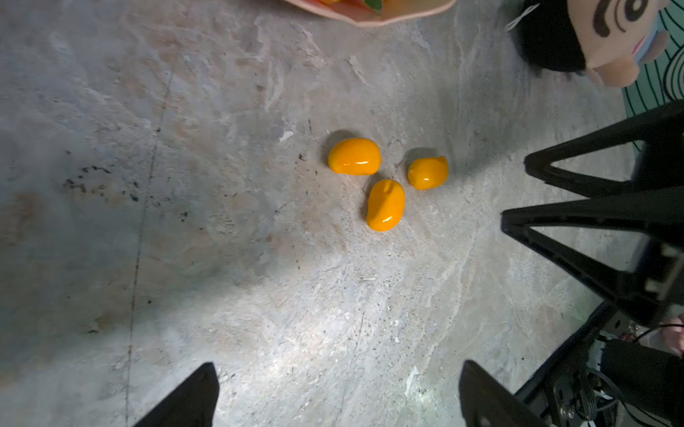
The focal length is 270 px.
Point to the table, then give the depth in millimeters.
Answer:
(355, 156), 186 millimeters

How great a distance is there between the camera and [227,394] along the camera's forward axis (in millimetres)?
161

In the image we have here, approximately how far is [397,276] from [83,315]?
0.196 meters

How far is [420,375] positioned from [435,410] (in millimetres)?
34

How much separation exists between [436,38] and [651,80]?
434 mm

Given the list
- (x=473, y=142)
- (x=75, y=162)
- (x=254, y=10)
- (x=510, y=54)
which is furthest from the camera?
(x=510, y=54)

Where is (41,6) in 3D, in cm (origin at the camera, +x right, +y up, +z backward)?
(-15.0, 9.7, -13.5)

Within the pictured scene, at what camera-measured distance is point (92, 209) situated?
13.9 centimetres

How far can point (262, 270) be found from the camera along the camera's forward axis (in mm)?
174

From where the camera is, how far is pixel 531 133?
1.004 feet

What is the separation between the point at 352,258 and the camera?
20.2 centimetres

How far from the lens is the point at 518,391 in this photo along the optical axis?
0.904 feet

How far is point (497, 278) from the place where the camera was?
27.1 centimetres

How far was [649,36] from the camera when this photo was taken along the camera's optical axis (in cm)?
27.3

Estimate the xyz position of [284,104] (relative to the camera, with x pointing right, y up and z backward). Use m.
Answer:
(-0.040, 0.070, -0.186)

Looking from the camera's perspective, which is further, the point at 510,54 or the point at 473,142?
the point at 510,54

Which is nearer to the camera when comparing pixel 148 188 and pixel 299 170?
pixel 148 188

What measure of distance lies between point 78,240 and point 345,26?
0.214 meters
